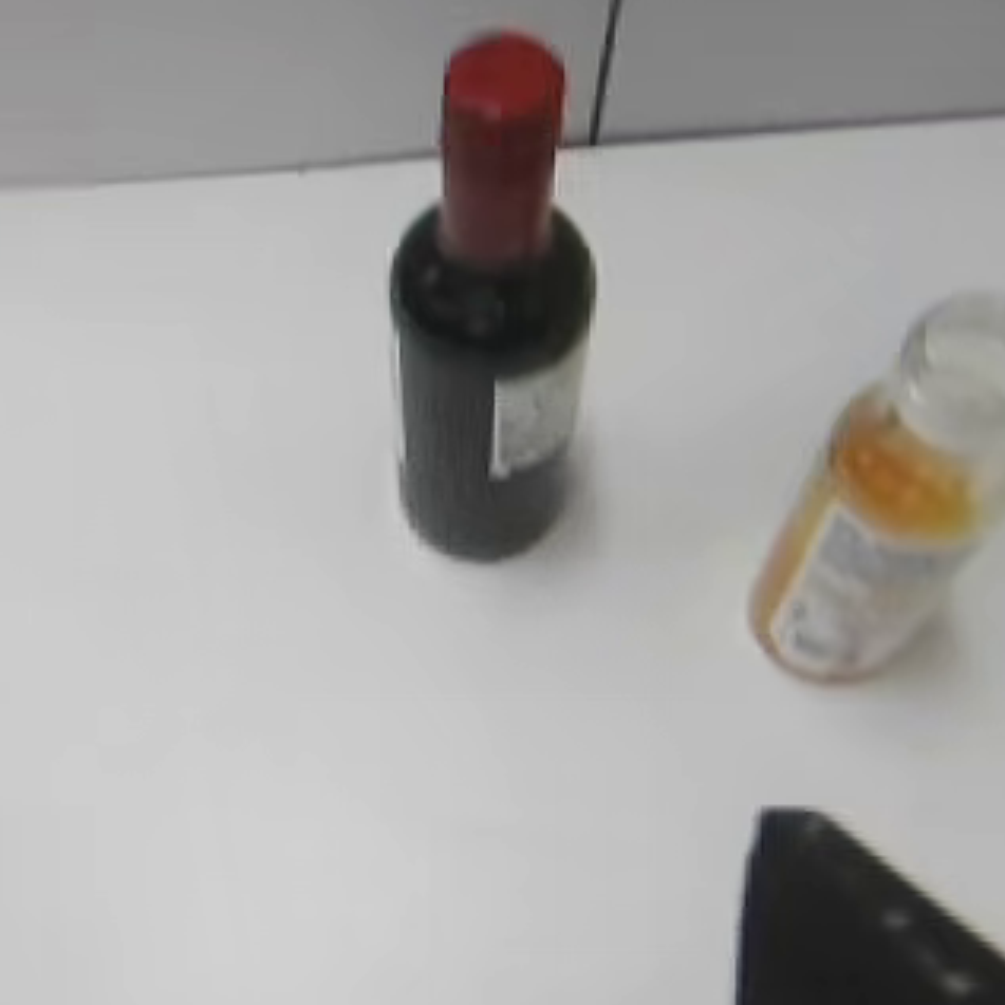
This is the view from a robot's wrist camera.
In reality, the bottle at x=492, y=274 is 5.6 cm wide.
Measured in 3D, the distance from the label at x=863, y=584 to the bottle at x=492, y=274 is 14.4 cm.
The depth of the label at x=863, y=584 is 45.0 cm.
